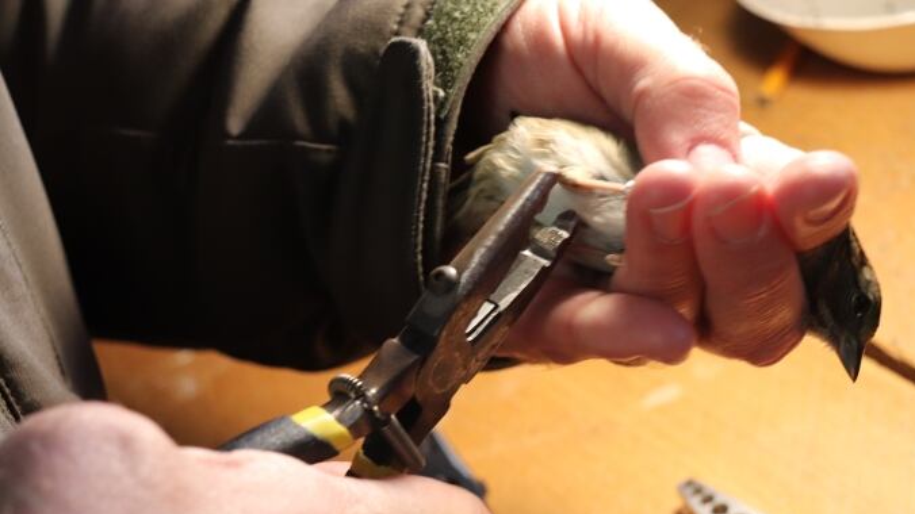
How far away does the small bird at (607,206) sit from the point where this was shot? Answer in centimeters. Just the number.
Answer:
42.8
